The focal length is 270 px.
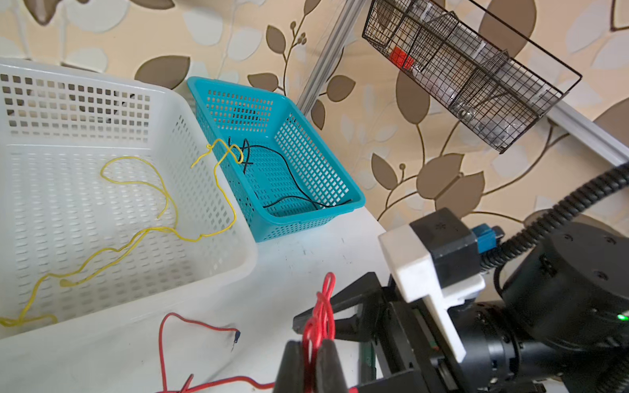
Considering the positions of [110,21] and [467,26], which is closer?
[110,21]

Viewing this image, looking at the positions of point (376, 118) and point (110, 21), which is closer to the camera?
point (110, 21)

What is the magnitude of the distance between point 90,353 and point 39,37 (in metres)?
0.40

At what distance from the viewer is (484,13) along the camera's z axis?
21.40 inches

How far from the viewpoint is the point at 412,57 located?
1.857 ft

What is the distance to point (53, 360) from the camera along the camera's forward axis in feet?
0.83

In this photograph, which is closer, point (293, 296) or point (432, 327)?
point (432, 327)

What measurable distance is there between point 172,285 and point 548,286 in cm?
38.5

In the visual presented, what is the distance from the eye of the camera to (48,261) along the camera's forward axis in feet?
0.97

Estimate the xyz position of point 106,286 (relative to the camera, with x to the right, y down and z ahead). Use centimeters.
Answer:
(-24.7, 10.0, 31.0)

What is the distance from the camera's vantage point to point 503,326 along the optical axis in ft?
0.61

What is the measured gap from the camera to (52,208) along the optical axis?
33.5 cm

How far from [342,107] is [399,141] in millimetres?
201

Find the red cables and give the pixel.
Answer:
[318, 317]

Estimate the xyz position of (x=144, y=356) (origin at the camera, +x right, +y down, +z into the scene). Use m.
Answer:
(-0.190, 0.167, 0.290)

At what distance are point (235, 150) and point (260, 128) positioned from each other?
0.11 meters

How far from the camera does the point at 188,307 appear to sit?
0.34 metres

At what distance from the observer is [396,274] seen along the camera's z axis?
13.8 centimetres
